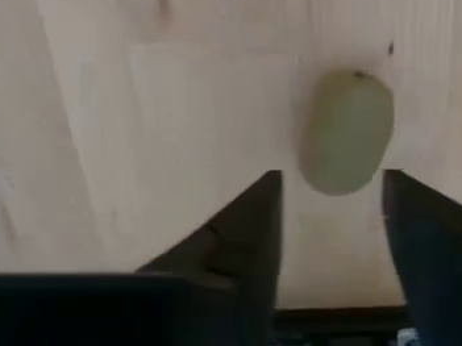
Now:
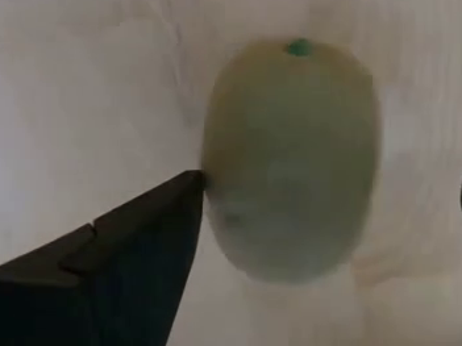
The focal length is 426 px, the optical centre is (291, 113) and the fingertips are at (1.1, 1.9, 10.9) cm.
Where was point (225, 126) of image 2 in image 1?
[319, 113]
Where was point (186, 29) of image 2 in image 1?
[304, 60]
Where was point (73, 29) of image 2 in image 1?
[248, 55]
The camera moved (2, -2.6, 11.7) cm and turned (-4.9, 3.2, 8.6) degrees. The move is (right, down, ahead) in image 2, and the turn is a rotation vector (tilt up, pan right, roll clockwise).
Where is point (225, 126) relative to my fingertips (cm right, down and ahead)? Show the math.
Same point in image 1: (319, 113)
Lens distortion: small
With the camera's turn undone = (319, 113) rotated by (4.9, -3.2, -8.6) degrees = (292, 74)
Disparity in x = 292 − 225 = 67 px
Pixels from centre = 292 − 291 = 1 px
Depth = (focal length × move right − pixels from centre × move ahead) / disparity = (426 × 2 − 1 × 11.7) / 67 = (852 − 11.7) / 67 = 840.3 / 67 = 12.5 cm
Right of the camera = (x − centre x) × depth / focal length = (225 − 291) × 12.5 / 426 = -1.9 cm
Down from the camera = (y − centre y) × depth / focal length = (126 − 113) × 12.5 / 426 = 0.4 cm
Offset = (right, down, depth) − fingertips = (-1.9, 0.4, 12.5) − (1.1, 1.9, 10.9) = (-3.0, -1.5, 1.6) cm
If I closed now, would that point be between the fingertips? no
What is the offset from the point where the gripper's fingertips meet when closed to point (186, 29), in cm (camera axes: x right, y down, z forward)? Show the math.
Same point in image 1: (304, 60)
Lens distortion: small
With the camera's turn undone = (304, 60) rotated by (4.9, -3.2, -8.6) degrees = (269, 23)
Disparity in x = 269 − 186 = 83 px
Pixels from centre = 269 − 291 = -22 px
Depth = (focal length × move right − pixels from centre × move ahead) / disparity = (426 × 2 − (-22) × 11.7) / 83 = (852 − (-257.4)) / 83 = 1109.4 / 83 = 13.4 cm
Right of the camera = (x − centre x) × depth / focal length = (186 − 291) × 13.4 / 426 = -3.3 cm
Down from the camera = (y − centre y) × depth / focal length = (29 − 113) × 13.4 / 426 = -2.6 cm
Offset = (right, down, depth) − fingertips = (-3.3, -2.6, 13.4) − (1.1, 1.9, 10.9) = (-4.4, -4.5, 2.5) cm
If I closed now, would that point be between the fingertips? no
